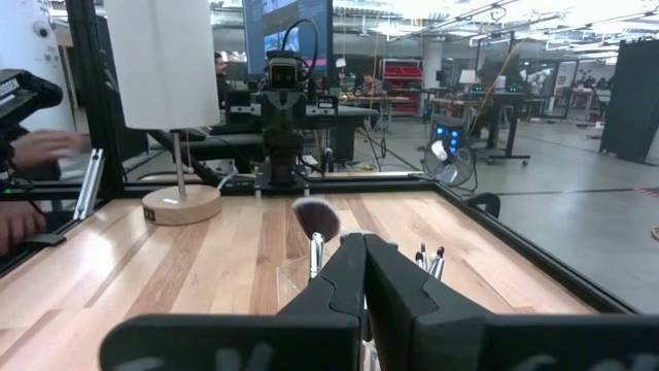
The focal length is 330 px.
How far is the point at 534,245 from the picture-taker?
507mm

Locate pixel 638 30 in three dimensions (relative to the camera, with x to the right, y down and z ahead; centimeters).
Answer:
(391.7, -199.2, 422.8)

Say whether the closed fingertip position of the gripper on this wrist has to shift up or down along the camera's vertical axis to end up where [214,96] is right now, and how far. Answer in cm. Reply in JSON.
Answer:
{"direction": "up", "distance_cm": 17.8}

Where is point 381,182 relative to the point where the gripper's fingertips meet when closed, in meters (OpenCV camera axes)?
(0.112, -0.029, 0.699)

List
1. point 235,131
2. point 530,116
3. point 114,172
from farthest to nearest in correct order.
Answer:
point 530,116, point 235,131, point 114,172

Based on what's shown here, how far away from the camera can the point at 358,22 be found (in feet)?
13.98

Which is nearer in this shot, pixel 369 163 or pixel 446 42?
pixel 369 163

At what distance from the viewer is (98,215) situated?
618 millimetres

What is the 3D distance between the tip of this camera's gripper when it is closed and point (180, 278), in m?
0.40

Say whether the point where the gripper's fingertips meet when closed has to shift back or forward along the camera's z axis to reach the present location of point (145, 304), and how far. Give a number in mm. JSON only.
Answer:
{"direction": "forward", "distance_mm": 272}

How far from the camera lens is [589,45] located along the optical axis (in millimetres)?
4385

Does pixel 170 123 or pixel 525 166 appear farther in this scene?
pixel 525 166

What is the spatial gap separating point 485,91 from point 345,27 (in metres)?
1.97

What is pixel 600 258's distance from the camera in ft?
7.24

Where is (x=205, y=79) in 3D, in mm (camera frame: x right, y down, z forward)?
(-210, -179, 558)

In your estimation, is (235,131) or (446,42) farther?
(446,42)

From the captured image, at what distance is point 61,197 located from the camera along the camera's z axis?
69.2cm

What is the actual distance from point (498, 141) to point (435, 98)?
3.482ft

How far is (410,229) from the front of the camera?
23.44 inches

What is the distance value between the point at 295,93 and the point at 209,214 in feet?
0.89

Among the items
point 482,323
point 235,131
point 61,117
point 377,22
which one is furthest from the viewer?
point 377,22

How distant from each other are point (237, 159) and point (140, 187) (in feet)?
1.15

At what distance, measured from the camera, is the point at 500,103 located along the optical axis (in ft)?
14.09

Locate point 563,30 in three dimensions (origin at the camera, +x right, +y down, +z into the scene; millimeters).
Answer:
(3056, -2055, 4344)

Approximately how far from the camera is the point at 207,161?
1020 mm

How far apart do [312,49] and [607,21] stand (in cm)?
511.7

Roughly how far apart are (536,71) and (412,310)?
17.336ft
